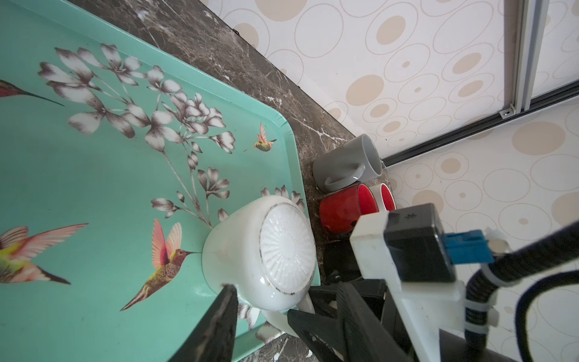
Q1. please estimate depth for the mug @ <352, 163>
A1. approx. 361 millimeters

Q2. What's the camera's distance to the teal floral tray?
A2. approx. 195 millimeters

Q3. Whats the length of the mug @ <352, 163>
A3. approx. 135 millimeters

